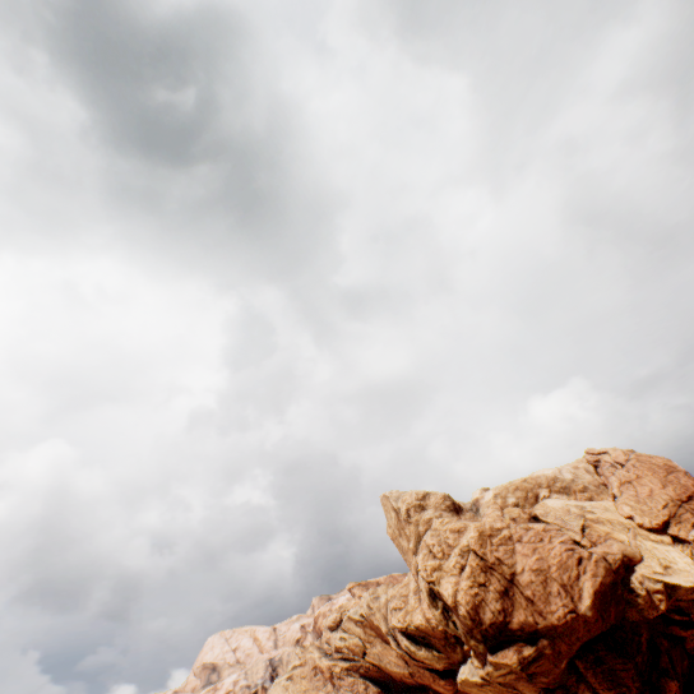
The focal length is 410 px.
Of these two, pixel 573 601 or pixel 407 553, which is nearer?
pixel 573 601

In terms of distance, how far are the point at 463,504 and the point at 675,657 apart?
98.5ft

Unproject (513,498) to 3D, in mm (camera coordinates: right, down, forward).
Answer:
(26274, 24023, 66597)

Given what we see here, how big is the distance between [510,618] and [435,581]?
9.33 m

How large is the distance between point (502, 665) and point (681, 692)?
101 ft

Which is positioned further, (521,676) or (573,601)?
(521,676)

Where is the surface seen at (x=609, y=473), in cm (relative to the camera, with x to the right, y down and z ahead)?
(4132, 2011, 6700)

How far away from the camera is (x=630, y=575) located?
51192 mm

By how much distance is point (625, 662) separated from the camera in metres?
51.2

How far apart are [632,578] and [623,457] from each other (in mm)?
21209

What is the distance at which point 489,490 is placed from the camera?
6979cm

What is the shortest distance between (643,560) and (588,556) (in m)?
8.38

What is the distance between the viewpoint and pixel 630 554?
53.3 m

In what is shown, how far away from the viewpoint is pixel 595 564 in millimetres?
50315

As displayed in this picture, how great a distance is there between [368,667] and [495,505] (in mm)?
44583

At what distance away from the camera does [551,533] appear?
53.9 m

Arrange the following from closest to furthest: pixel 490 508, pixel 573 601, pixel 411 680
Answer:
pixel 573 601, pixel 490 508, pixel 411 680

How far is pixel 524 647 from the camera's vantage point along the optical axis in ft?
161

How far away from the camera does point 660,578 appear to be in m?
51.3

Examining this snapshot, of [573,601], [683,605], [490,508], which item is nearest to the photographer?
[573,601]

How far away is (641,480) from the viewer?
201 feet

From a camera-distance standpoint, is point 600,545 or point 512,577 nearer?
point 512,577

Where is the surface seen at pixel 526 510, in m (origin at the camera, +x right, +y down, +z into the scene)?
(27.23, 25.06, 64.22)
